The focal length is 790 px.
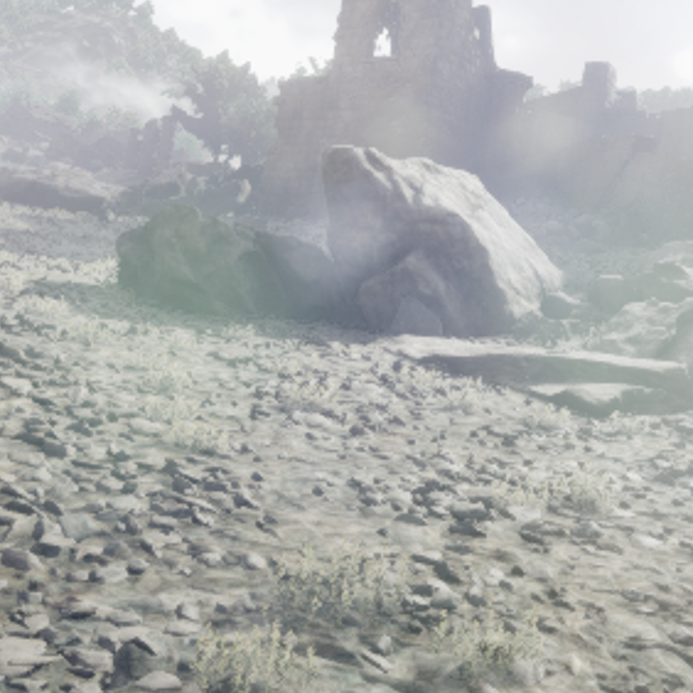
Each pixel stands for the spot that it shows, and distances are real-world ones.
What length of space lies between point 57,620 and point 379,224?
39.2ft

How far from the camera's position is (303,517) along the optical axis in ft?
13.9

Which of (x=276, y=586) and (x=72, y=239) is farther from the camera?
(x=72, y=239)

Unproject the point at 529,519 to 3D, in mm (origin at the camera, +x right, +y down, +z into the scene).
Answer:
(1069, 940, 4673)

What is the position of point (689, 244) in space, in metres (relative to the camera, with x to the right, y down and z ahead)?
(7.56, -2.21, 16.39)

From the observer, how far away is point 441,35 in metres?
29.8

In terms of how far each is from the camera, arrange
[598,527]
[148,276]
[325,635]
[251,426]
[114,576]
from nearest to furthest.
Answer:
[325,635], [114,576], [598,527], [251,426], [148,276]

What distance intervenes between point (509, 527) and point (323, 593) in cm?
155

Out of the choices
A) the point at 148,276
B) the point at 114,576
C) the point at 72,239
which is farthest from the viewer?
the point at 72,239

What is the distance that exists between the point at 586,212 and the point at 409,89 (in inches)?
413

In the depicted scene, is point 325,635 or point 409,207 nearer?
point 325,635

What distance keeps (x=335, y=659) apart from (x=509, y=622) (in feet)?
2.54

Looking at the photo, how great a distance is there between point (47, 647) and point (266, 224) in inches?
1201

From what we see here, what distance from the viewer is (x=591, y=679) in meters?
2.84

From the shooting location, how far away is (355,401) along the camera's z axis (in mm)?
7877

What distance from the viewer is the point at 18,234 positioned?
80.4ft

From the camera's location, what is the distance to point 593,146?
2468 centimetres

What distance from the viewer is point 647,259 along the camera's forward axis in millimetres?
17244

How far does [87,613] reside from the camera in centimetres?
286

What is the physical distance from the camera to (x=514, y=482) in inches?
215

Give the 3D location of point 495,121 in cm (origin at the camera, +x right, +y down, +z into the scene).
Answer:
(643, -967, 3218)

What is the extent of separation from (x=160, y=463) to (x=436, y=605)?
216 cm
